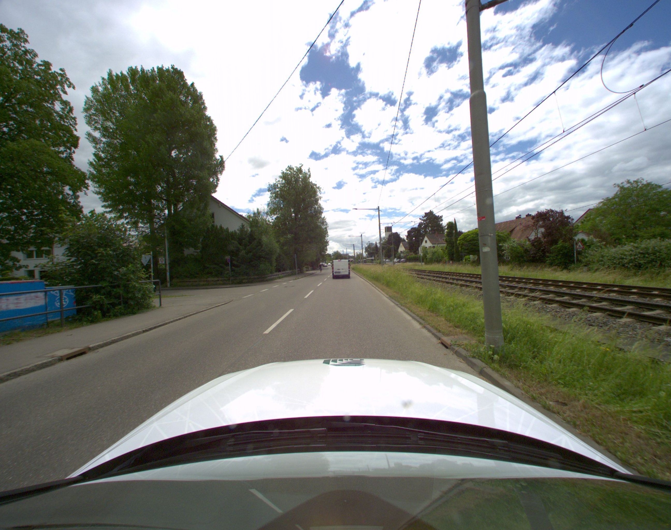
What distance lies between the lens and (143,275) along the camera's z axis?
33.1ft

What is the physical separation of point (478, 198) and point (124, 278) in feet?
38.0

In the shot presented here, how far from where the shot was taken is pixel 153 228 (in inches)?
1075

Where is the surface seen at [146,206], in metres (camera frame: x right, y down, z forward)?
(-23.61, -6.87, 30.68)

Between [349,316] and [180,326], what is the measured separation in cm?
475

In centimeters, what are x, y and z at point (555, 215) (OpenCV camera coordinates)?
(2156, -470, 2512)

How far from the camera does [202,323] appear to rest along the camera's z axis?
7293 millimetres

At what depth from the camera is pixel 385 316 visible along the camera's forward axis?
6999mm

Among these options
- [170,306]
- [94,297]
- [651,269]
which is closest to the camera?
[94,297]

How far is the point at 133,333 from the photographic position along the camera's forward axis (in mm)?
6574

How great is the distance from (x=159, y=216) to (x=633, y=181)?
5880 cm

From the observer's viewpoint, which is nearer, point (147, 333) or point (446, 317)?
point (446, 317)

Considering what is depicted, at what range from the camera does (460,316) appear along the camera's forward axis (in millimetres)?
5849

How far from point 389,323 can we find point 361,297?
4.63 metres

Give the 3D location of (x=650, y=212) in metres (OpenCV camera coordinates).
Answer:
(37.51, -6.07, 30.37)

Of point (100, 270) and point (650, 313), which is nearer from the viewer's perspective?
point (650, 313)

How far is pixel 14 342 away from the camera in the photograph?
5.92 m

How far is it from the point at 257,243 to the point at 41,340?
2204 cm

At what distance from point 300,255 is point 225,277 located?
21.9 metres

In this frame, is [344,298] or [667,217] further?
[667,217]

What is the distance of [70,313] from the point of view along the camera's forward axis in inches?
308

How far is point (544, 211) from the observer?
84.3 feet

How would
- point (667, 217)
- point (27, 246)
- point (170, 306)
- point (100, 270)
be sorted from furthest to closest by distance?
point (667, 217) → point (27, 246) → point (170, 306) → point (100, 270)
